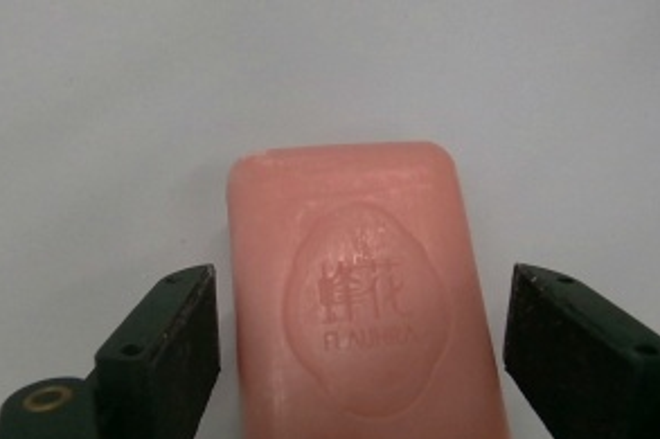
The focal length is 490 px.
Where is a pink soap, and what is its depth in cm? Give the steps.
Position in the image: (366, 327)
Edge pixels: (238, 338), (485, 316)
Size in the image = √((485 - 238)² + (338 - 316)²) = 248 px
Actual size ≈ 5.0 cm
Depth = focal length · actual size / size in the image = 490 · 5.0 / 248 = 9.9 cm
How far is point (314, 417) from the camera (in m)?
0.093
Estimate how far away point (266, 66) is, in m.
0.145
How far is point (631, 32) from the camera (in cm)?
15.7
